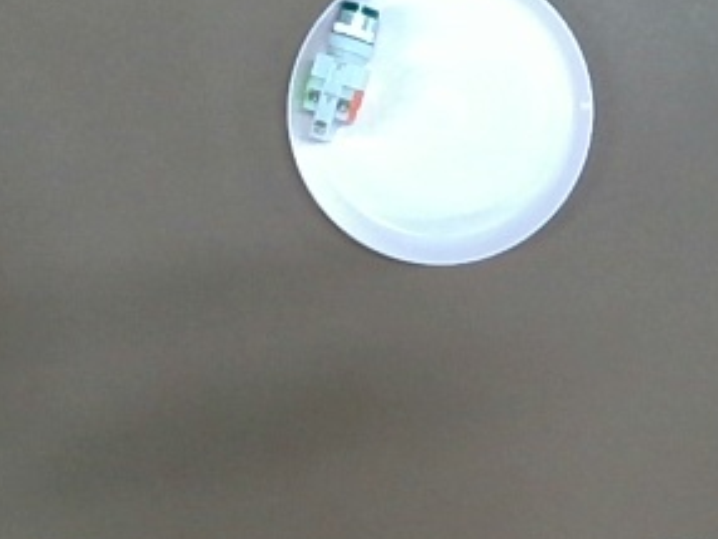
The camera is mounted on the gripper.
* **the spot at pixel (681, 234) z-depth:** 59.6 cm
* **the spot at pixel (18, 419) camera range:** 65.6 cm
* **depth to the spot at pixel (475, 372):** 62.2 cm
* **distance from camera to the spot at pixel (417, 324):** 62.1 cm
